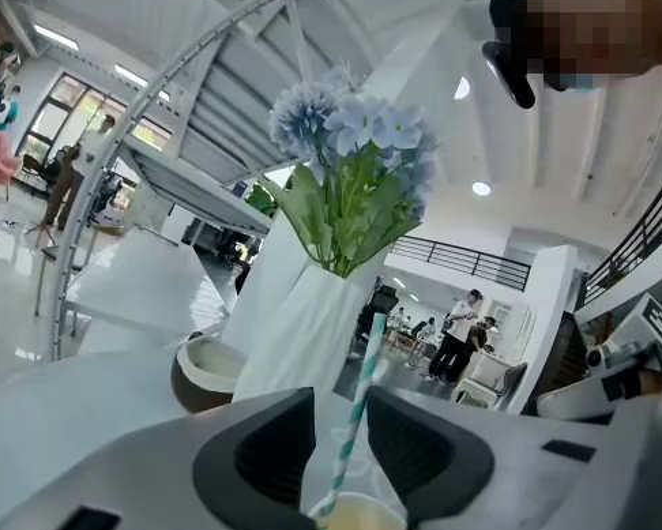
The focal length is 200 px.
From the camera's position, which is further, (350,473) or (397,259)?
(397,259)

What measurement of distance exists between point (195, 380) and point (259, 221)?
49.1 centimetres

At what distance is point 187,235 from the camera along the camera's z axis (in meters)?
3.717

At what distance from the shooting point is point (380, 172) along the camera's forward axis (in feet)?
0.444

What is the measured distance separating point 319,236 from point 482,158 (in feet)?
21.306

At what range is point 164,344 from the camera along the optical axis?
0.426 meters

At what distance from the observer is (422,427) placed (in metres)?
0.055

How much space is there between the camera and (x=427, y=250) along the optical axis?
605.7 cm

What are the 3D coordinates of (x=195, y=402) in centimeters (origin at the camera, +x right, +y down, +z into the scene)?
(-14.6, 14.1, 16.7)

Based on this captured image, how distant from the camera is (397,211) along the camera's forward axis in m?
0.157

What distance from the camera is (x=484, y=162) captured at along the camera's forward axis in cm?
450.4

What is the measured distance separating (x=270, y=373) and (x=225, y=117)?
3.904ft

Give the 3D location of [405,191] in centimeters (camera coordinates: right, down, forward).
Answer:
(5.7, -5.8, 15.2)

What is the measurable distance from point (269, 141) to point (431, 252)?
5899mm

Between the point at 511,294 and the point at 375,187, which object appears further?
the point at 511,294

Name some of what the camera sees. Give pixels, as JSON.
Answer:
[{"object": "teal-and-white striped straw", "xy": [357, 403]}, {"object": "brown bowl", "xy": [209, 371]}]

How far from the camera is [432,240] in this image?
6.059 metres

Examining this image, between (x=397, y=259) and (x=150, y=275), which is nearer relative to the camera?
(x=150, y=275)
